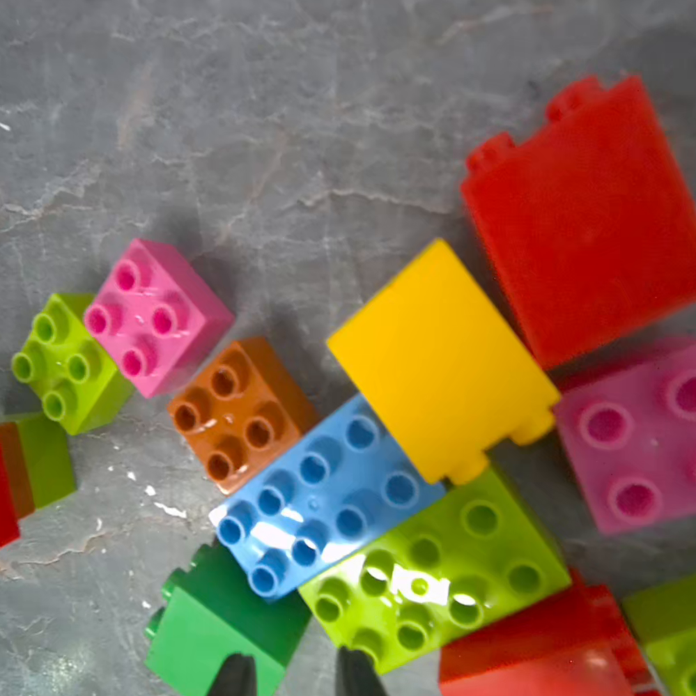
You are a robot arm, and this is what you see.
farther from camera (the yellow brick located at 449,379 vs the longer blue brick located at 342,486) = The longer blue brick
the orange brick located at 240,414 width across = 35 mm
